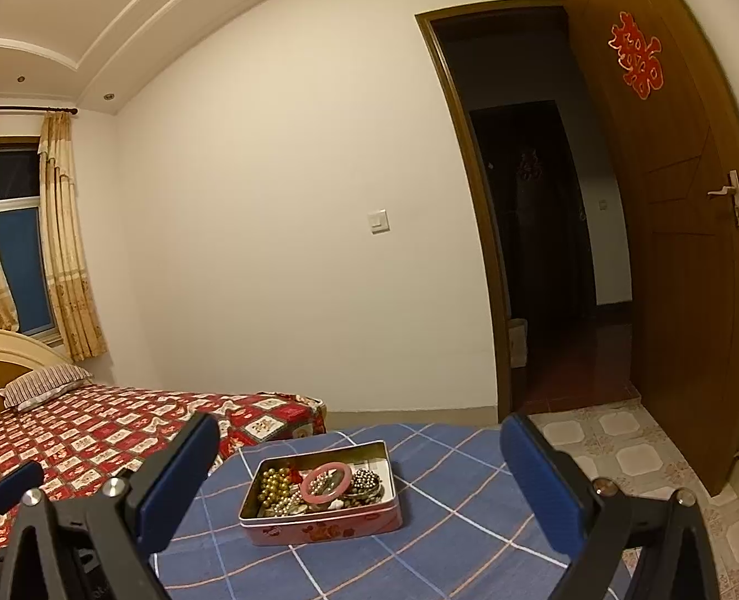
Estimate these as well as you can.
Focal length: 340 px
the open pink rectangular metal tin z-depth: 1 foot
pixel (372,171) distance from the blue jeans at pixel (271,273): Not visible
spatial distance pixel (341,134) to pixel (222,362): 5 feet
